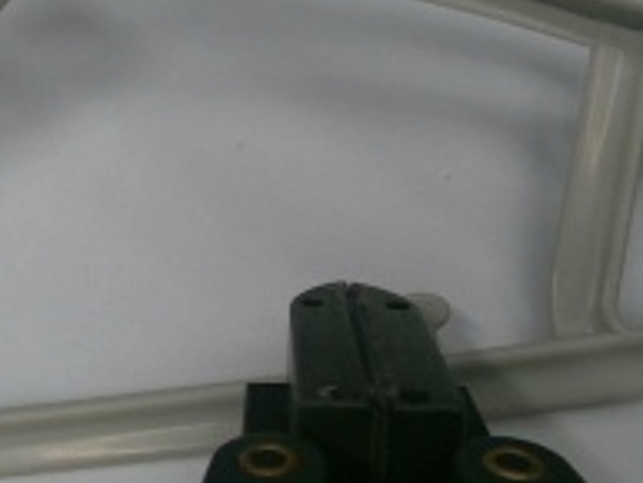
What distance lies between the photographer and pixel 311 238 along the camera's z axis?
130 mm

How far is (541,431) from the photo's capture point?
10.0 centimetres

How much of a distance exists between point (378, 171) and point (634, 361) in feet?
0.179

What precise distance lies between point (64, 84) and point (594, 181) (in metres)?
0.101

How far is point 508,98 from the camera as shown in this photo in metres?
0.144

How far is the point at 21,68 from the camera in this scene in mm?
145

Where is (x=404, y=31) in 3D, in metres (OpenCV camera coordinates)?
(0.016, -0.042, 0.150)

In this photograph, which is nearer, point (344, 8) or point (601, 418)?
point (601, 418)

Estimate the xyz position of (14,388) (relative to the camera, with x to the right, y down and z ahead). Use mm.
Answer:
(-50, 24, 115)

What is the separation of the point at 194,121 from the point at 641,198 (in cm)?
8.5

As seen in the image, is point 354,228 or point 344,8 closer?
point 354,228

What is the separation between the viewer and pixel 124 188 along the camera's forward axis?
5.26 inches

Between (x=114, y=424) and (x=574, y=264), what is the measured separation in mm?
82

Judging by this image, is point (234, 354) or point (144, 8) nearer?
point (234, 354)

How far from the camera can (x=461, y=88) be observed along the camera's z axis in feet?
0.476

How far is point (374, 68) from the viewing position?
0.482ft

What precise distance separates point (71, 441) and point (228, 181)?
5.4 centimetres

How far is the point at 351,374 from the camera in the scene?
3.11 inches

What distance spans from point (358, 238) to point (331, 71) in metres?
0.037

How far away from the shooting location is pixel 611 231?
129 mm

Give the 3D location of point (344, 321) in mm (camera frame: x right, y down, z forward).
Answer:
(3, 10, 90)
